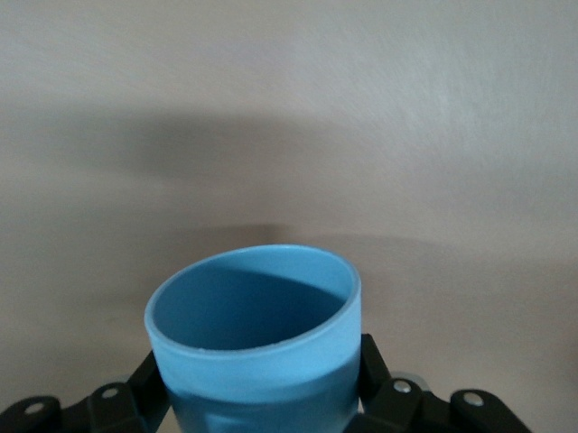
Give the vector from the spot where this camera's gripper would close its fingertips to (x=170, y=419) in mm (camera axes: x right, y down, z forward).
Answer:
(-62, 63, 46)

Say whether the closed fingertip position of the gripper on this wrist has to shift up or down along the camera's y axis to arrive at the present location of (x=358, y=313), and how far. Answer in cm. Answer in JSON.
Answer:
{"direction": "up", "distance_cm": 2.8}

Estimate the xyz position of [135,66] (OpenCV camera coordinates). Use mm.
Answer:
(-77, -75, 171)

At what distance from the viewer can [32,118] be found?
181 millimetres

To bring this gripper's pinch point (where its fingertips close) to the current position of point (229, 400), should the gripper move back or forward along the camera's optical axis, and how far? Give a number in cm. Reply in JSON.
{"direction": "back", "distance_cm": 6.5}

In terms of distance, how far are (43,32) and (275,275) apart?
6.39 inches

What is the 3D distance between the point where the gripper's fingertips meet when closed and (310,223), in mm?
67

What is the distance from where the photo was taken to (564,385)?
22.0 cm

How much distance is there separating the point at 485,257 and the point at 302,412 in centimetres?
14.4

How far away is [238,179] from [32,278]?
14.4 cm

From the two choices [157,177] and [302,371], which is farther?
[157,177]

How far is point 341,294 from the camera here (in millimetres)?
142

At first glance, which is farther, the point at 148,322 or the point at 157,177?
the point at 157,177

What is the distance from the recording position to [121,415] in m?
0.095

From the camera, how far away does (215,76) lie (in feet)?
0.563

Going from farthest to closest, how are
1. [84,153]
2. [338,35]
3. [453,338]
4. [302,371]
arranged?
[453,338], [84,153], [338,35], [302,371]

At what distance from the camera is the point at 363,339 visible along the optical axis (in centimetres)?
14.4

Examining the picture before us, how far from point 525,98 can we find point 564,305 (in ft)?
0.404

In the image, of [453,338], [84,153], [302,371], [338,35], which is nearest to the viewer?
[302,371]

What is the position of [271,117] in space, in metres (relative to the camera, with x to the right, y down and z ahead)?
(-0.010, -0.051, 0.177)

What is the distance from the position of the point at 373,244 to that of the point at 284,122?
83 mm

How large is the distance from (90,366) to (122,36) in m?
0.203

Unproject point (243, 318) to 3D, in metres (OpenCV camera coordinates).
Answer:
(-0.022, 0.046, 0.160)

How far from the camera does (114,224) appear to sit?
0.198m

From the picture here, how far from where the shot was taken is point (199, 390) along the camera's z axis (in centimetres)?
10.1

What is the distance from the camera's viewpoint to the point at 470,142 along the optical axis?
176mm
